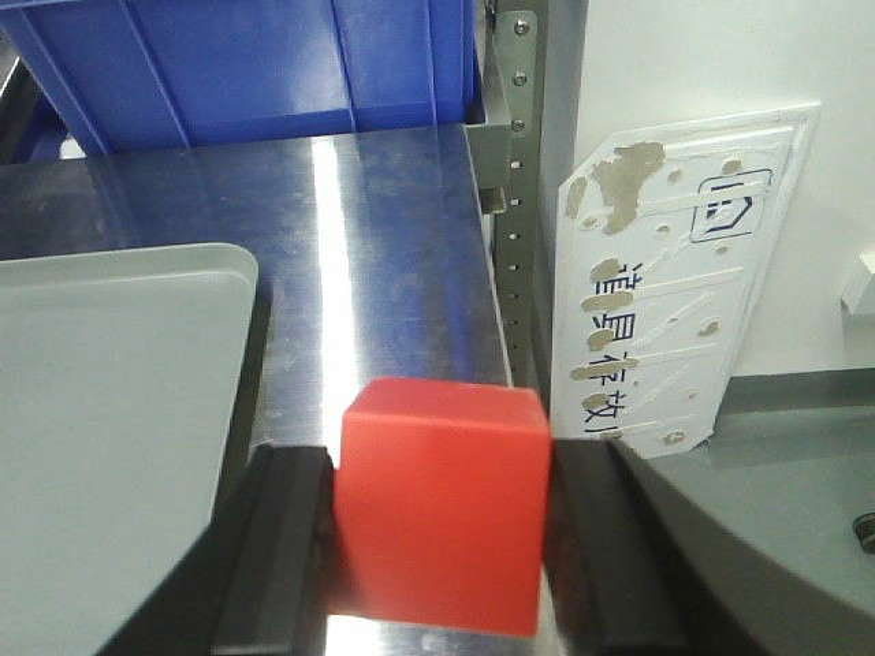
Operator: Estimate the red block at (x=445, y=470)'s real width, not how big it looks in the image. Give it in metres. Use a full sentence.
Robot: To fit around the red block at (x=445, y=470), the fingers should spread 0.031 m.
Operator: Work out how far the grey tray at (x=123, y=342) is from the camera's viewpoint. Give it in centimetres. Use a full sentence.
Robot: The grey tray at (x=123, y=342) sits 37.4 cm from the camera.
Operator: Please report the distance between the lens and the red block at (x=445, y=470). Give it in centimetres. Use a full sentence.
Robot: From where the picture was taken, the red block at (x=445, y=470) is about 10.1 cm away.
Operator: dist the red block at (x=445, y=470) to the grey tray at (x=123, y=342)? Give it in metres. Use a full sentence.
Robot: The estimated distance from the grey tray at (x=123, y=342) to the red block at (x=445, y=470) is 0.324 m.
